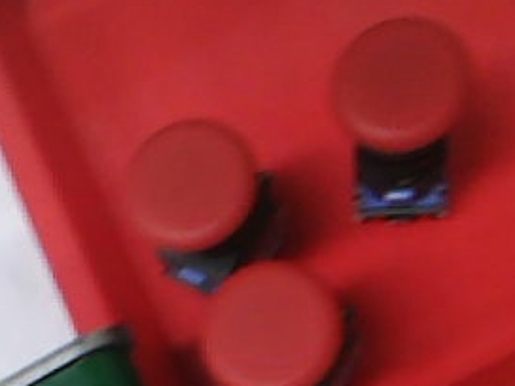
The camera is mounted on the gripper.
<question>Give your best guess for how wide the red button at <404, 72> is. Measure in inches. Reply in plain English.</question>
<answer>The red button at <404, 72> is approximately 1.4 in in width.</answer>
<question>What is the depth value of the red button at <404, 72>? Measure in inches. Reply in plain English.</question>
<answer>The range from the camera to the red button at <404, 72> is 10.1 in.</answer>
